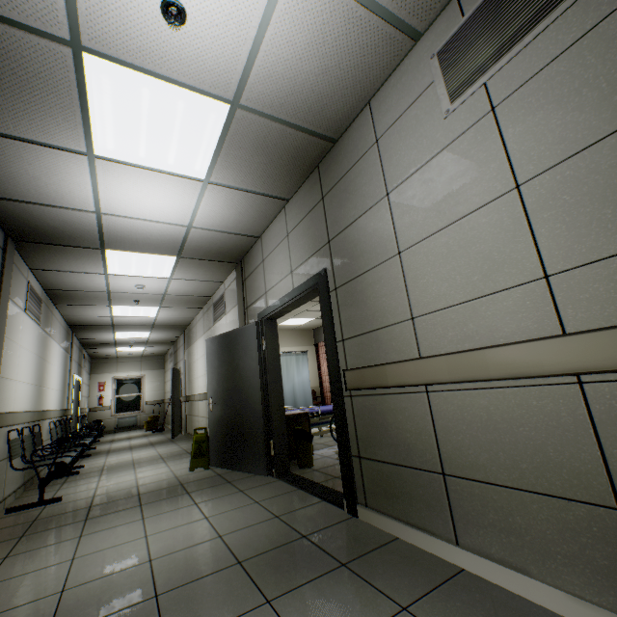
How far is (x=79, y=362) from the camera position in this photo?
405 inches

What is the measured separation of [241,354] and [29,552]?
2.76 m

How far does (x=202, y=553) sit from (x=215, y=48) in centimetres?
349

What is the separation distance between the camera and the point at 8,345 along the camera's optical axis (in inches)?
157

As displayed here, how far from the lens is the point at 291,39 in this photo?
2018 mm

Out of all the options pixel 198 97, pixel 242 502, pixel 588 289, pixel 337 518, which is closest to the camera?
pixel 588 289

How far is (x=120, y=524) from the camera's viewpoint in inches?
117

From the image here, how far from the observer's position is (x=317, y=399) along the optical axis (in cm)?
1211

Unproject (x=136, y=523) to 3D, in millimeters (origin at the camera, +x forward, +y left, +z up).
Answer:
(2941, 1641, -2054)

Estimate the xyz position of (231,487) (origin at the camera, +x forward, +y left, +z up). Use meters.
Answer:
(3.74, 0.93, -2.17)

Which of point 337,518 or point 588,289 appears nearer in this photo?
point 588,289

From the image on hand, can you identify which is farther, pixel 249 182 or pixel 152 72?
pixel 249 182

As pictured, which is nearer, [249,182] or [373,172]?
[373,172]

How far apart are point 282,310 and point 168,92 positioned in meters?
2.49

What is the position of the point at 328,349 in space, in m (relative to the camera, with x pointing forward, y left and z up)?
(2.95, -0.19, -0.39)

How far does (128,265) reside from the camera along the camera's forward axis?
16.4ft

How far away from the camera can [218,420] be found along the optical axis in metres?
4.82

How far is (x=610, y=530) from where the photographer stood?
1.24 m

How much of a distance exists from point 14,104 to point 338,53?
7.73 feet

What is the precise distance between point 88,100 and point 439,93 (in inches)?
97.9

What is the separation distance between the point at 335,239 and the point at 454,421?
1.82 metres

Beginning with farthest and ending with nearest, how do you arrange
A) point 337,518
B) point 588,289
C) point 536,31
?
point 337,518
point 536,31
point 588,289

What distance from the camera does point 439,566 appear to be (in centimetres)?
178
